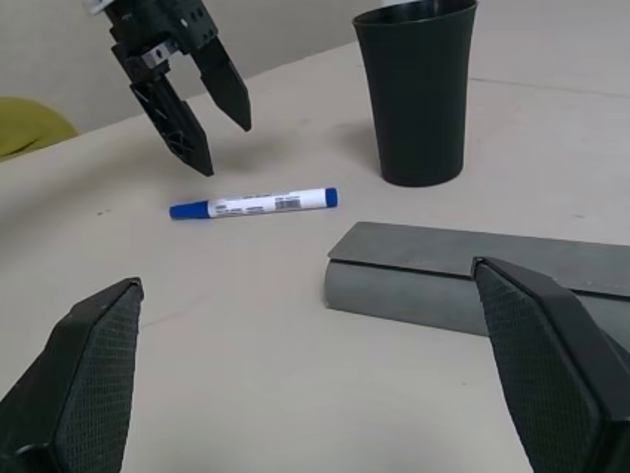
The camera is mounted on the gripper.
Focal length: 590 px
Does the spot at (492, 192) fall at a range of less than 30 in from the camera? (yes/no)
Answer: Yes
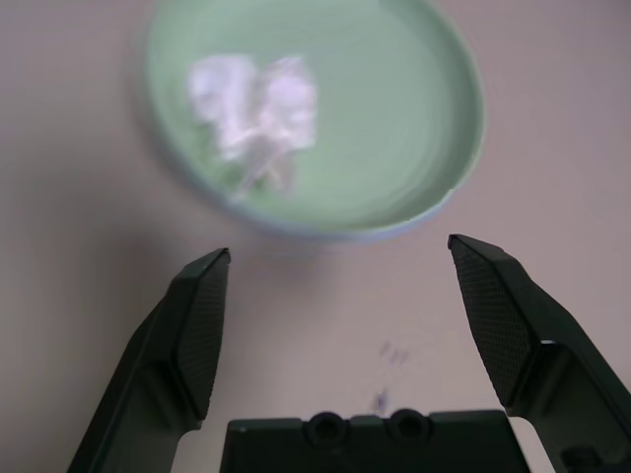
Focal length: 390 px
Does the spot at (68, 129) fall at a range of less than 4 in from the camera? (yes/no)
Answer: No
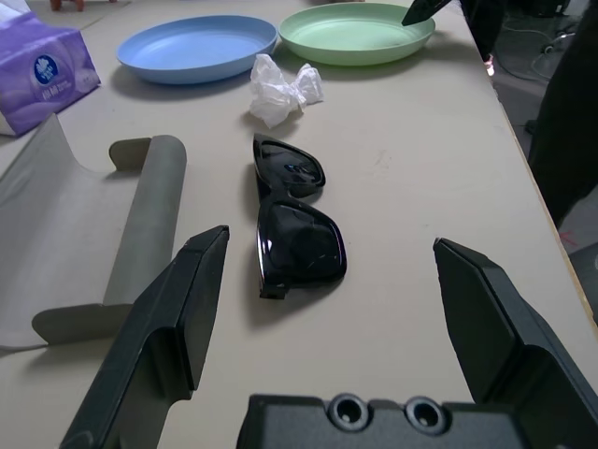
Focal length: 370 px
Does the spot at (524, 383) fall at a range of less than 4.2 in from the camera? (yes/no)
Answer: Yes
